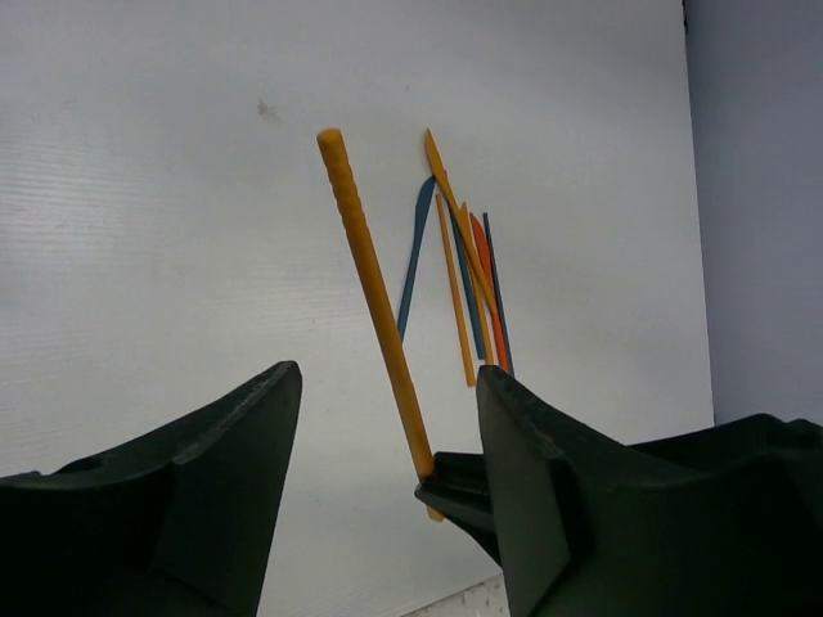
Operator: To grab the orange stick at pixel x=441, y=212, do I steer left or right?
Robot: right
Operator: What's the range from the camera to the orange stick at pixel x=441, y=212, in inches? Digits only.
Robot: 18.8
